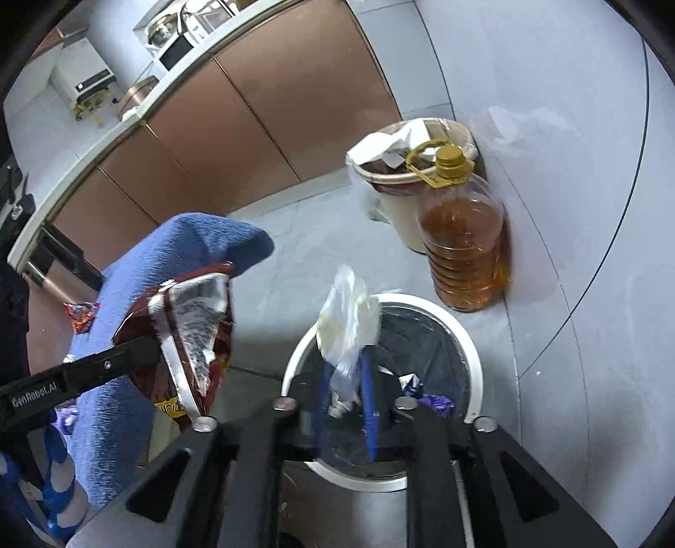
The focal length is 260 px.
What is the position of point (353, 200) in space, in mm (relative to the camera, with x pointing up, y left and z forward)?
(321, -41, 937)

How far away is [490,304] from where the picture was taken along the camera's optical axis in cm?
51.6

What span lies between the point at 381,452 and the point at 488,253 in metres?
0.402

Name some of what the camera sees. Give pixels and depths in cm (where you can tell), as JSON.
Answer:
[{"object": "white-rimmed trash bin", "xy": [473, 363], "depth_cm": 23.9}, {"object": "crumpled clear plastic bag", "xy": [348, 320]}]

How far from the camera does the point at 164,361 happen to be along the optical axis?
5.13 inches

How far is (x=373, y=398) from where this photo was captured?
8.1cm

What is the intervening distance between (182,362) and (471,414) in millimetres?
250

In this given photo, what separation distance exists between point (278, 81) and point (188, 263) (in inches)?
28.07

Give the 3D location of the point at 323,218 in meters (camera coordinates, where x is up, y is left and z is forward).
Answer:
(0.254, 0.073, 0.951)

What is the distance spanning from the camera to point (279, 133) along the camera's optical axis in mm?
802

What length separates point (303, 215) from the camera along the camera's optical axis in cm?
101.9

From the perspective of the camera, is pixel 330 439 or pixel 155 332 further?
pixel 330 439

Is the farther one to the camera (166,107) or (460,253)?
(166,107)

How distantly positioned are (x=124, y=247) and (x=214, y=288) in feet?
2.877

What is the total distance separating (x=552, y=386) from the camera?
0.224 m

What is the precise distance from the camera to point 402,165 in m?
0.540

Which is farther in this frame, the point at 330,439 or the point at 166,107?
the point at 166,107

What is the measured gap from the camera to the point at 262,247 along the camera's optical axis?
0.374 meters
